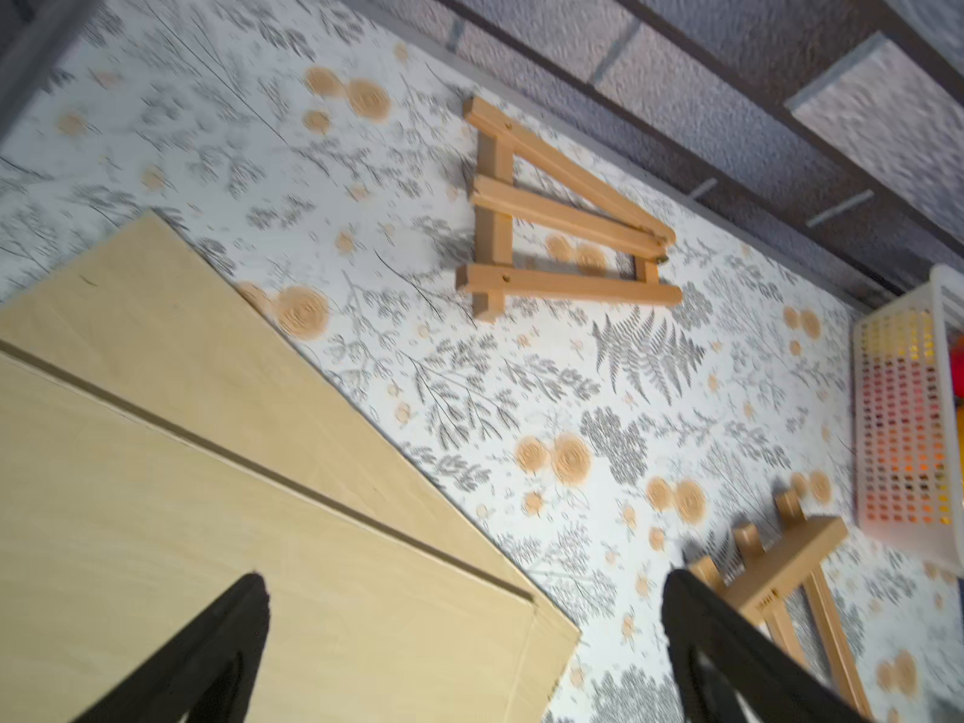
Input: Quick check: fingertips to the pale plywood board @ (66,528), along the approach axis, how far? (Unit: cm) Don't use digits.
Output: Eleven centimetres.
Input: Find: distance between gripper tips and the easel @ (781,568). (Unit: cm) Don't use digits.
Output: Forty-four centimetres.
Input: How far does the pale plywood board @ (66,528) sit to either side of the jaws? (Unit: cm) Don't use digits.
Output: Left by twenty-three centimetres.
